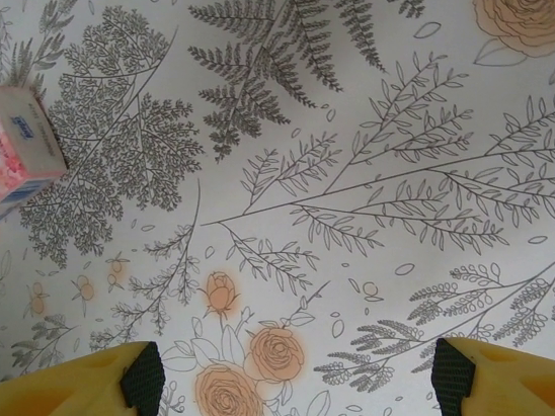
1. Report the depth value at the spot at pixel (413, 322). (Unit: centimetres)
15.5 cm
2. Am I right that the spot at pixel (158, 67) is closer to the camera than the spot at pixel (378, 404), or not?
no
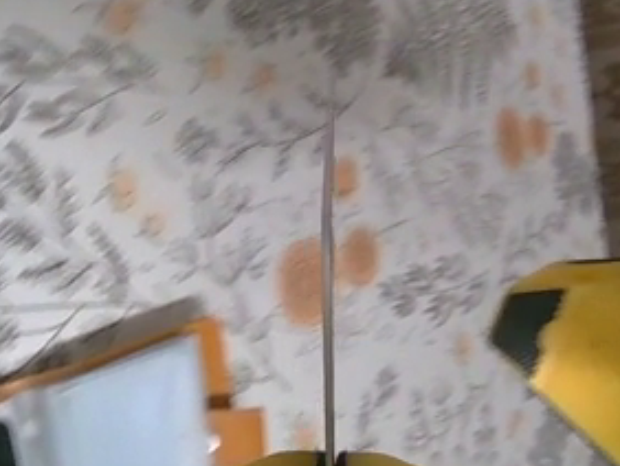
3. Report the depth value at the spot at pixel (157, 319). (Unit: centimetres)
31.5 cm
4. Am I right that the spot at pixel (352, 269) is closer to the camera than the spot at pixel (29, 5), or not?
no
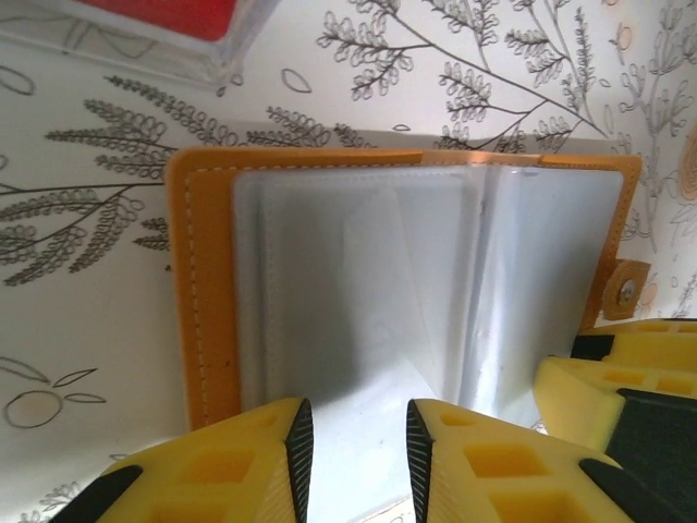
5. Report the depth value at the card holder at (349, 271). (Unit: centimetres)
9.8 cm
